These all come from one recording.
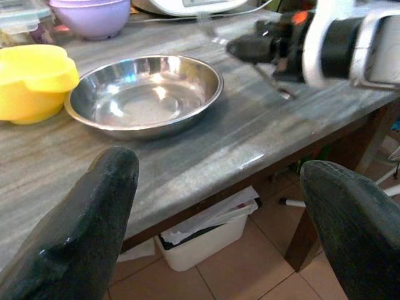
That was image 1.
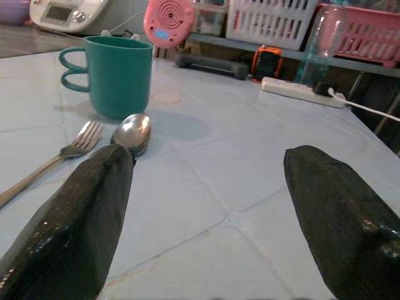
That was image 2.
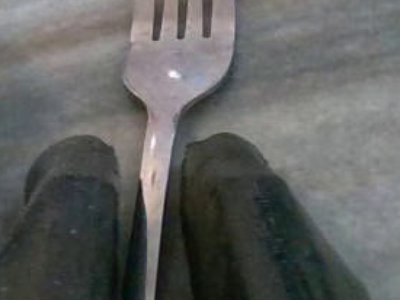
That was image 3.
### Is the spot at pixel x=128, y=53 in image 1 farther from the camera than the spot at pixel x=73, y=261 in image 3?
Yes

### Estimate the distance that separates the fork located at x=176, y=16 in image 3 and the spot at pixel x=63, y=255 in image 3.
70 millimetres

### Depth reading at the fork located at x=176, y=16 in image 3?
123 millimetres

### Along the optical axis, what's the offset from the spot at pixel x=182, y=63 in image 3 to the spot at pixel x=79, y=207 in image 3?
-34 millimetres

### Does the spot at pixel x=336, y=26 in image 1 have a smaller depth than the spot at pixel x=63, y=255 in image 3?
No

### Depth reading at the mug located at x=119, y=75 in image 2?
287 millimetres

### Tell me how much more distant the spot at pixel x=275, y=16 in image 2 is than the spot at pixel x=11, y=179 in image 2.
457 millimetres

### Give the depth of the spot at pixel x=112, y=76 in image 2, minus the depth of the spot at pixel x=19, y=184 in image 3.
189 millimetres

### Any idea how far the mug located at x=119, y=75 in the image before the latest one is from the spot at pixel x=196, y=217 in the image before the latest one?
186 millimetres

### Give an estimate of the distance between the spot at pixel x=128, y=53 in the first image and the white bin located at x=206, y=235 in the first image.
530 millimetres

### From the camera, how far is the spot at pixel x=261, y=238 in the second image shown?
186 millimetres

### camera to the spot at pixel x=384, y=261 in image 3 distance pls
84 millimetres

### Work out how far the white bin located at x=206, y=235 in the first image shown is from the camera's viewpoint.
720 millimetres

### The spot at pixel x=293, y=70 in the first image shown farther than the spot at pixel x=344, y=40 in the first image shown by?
44 millimetres

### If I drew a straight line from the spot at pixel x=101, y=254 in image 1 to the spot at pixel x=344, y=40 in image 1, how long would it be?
204 millimetres

